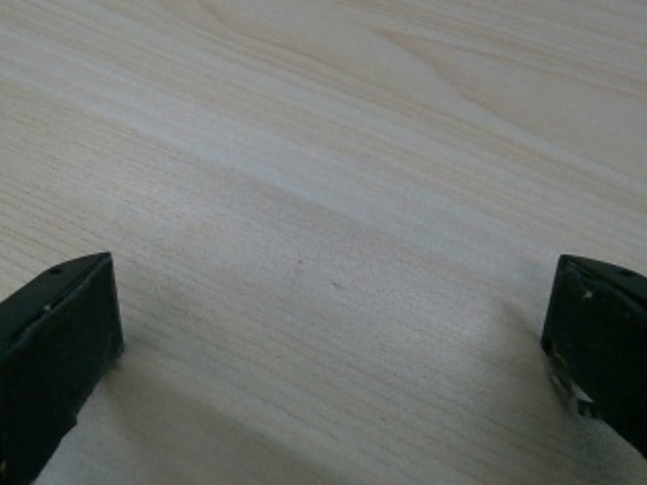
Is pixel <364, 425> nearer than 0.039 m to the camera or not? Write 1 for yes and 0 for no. 0
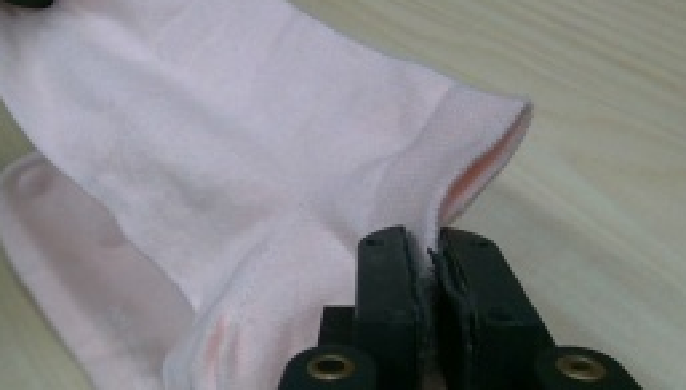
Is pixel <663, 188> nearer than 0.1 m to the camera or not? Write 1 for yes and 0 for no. 0
